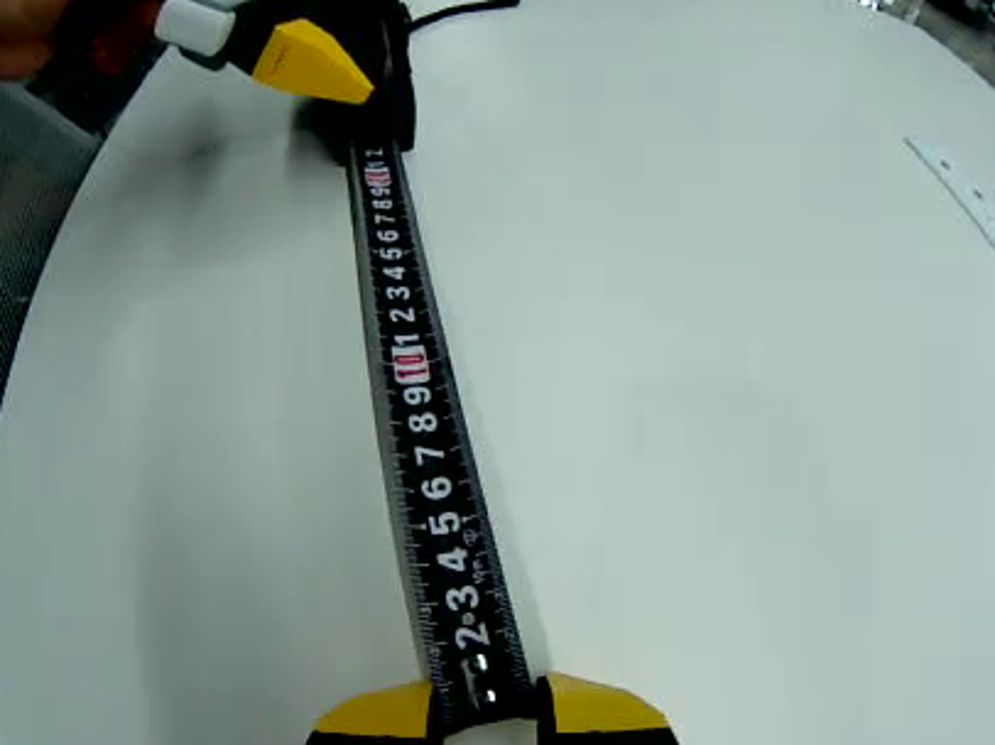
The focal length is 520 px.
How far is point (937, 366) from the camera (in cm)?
16.2
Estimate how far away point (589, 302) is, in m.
0.17
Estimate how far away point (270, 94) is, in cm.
25.4
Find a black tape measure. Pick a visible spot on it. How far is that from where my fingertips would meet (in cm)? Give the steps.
Where the fingertips would meet: pixel (511, 673), depth ≈ 12.5 cm
Black tape measure: pixel (464, 616), depth ≈ 11.5 cm
Ahead = object depth − fingertip depth = 11.5 − 12.5 = -1.0 cm
Right of the fingertips ≈ -1.1 cm
Down from the fingertips ≈ -2.0 cm
Distance = √(ahead² + right² + down²) = √((-1.0)² + (-1.1)² + (-2.0)²) = 2.5 cm
